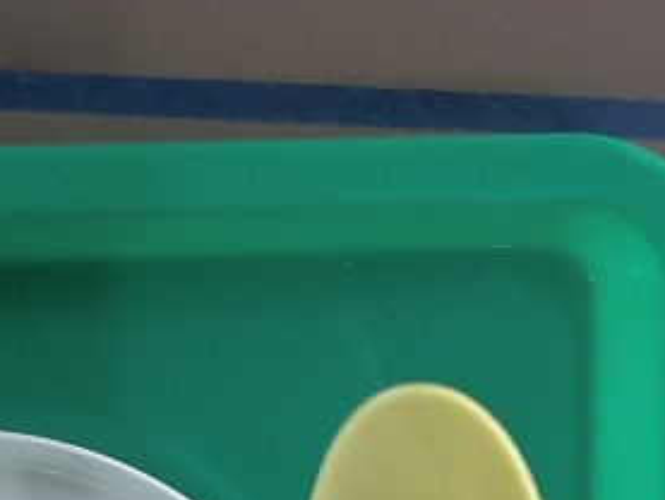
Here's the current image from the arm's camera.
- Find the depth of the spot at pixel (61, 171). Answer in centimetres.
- Roughly 24.0 cm from the viewpoint.
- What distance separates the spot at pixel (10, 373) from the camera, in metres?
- 0.252 m.
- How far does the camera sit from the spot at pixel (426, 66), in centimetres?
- 26.1 cm or so.
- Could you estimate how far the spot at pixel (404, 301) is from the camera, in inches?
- Looks like 10.0 in.
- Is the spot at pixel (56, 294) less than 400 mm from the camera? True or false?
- true
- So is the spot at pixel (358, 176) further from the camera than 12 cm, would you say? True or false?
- true
